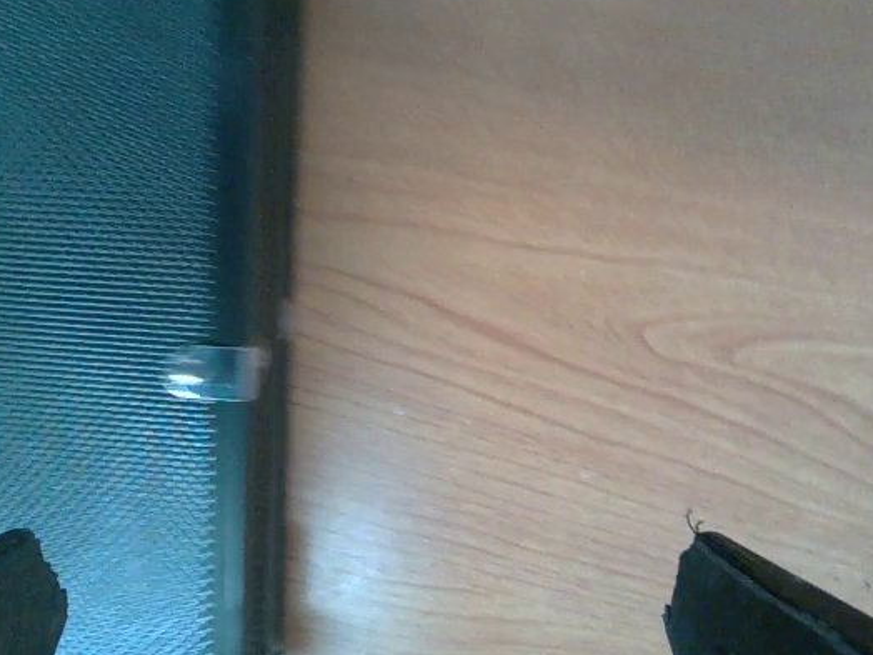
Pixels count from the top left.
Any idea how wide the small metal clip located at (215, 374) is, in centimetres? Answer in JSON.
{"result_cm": 1.2}
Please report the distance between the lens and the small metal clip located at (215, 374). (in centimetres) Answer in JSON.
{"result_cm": 13.3}
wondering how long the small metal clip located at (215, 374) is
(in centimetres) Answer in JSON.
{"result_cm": 2.0}
